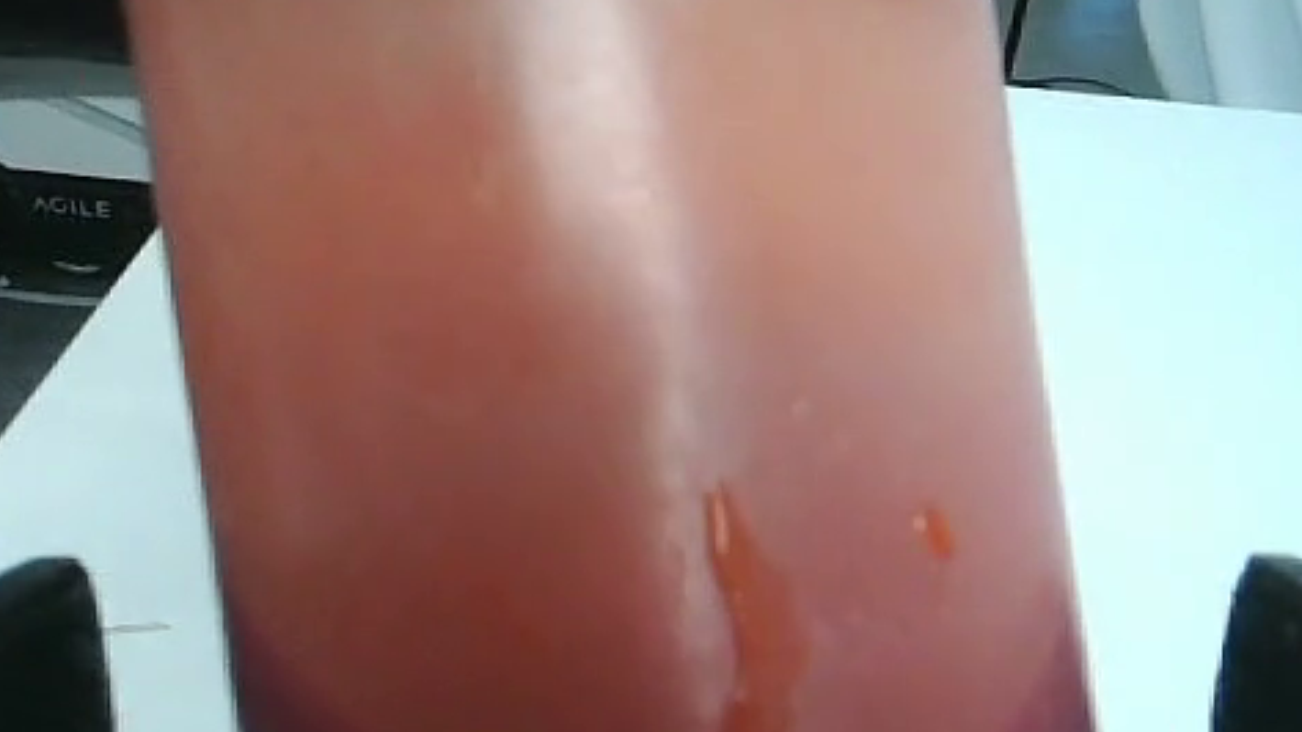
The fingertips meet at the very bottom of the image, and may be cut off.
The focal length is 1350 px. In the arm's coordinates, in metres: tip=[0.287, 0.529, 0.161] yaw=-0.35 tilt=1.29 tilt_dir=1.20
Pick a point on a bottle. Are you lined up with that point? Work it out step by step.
Bottle: pixel (582, 138)
Where the gripper would land, going straight down: (656, 724)
Error right in the image ≈ -0.011 m
Error up in the image ≈ -0.006 m, after correcting for the viewing angle (in raw pixels, the point is above the landing spot)
Image right, in the arm's axes = (cos(yaw), sin(yaw)) = (cos(-0.35), sin(-0.35)) = (0.939, -0.343)
Image up, in the arm's axes = (-sin(yaw), cos(yaw)) = (0.343, 0.939)
Move = error right * image right + error up * image up = -0.011 * (0.939, -0.343) + (-0.006) * (0.343, 0.939) = (-0.012, -0.002) m
Target = tip + move = (0.287, 0.529) + (-0.012, -0.002) = (0.275, 0.527) m
Distance to move = sqrt((-0.012)^2 + (-0.002)^2) = 0.012 m
Lined up (within 0.02 m)? 0.012 < 0.02, so yes
